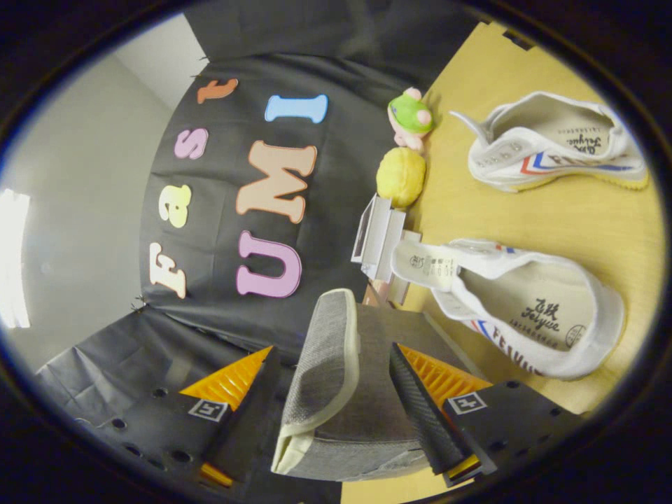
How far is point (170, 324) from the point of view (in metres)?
1.07

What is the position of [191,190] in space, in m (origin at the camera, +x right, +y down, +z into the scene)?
(-0.733, -0.366, 0.964)

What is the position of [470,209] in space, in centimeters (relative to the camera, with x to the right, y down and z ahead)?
(20.1, -7.5, 29.7)

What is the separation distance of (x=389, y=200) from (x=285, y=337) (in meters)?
0.91

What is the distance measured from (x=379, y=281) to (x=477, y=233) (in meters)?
0.35

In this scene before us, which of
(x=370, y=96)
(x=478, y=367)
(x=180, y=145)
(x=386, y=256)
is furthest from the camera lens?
(x=180, y=145)

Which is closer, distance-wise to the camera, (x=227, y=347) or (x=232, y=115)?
(x=232, y=115)

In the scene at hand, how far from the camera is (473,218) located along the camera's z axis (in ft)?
0.93

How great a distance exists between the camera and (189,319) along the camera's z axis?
1.10m

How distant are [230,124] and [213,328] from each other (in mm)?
1247

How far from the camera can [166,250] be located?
3.423 feet

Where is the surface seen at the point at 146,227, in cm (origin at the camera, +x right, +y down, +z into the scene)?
(-114.6, -18.9, 103.2)

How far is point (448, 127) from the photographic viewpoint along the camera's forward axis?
37.9cm

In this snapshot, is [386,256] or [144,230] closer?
[386,256]

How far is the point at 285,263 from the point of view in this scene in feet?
3.32

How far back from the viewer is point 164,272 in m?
1.07

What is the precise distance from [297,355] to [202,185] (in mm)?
1099

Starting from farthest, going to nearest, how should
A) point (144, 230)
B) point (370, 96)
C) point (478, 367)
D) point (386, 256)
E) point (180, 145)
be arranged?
point (144, 230) → point (180, 145) → point (370, 96) → point (386, 256) → point (478, 367)

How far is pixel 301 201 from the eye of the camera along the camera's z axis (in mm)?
957

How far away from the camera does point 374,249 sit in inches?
19.67

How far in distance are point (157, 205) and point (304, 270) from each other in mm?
974

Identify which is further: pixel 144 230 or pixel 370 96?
pixel 144 230

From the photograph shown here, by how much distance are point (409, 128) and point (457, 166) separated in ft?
0.76
